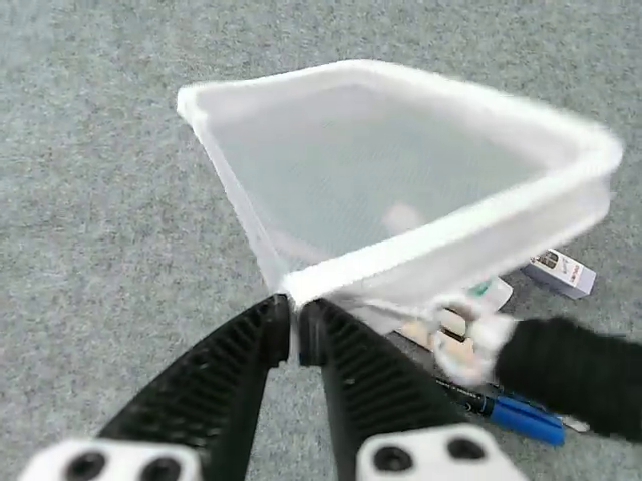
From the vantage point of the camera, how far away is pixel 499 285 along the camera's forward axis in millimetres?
257

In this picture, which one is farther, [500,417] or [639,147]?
[639,147]

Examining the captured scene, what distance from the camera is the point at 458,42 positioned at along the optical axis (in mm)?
330

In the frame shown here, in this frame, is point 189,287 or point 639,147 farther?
point 639,147

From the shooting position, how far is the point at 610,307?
27.4 centimetres

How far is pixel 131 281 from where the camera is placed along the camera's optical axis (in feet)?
0.855

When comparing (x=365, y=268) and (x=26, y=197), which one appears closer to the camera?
(x=365, y=268)

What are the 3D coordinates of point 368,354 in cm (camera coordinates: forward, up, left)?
(10.3, -2.6, -1.3)

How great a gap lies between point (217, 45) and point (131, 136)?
8.8 cm

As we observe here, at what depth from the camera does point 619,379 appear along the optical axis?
156mm

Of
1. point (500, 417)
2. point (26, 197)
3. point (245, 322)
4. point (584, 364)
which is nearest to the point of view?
point (245, 322)

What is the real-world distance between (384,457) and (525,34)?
353 millimetres

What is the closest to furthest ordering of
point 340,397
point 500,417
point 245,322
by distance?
1. point 340,397
2. point 245,322
3. point 500,417

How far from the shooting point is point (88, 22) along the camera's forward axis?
0.315m

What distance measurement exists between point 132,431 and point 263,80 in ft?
0.845

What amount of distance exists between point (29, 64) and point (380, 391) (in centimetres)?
32.4

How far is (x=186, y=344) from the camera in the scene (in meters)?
0.252

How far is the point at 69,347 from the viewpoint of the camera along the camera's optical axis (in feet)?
0.814

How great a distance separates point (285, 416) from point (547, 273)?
6.67 inches

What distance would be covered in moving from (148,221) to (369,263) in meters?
0.183

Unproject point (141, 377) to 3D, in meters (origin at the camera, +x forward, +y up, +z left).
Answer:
(0.245, -0.075, 0.090)

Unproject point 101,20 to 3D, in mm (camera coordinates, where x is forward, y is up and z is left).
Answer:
(316, 149, 143)

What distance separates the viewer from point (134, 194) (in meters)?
0.277
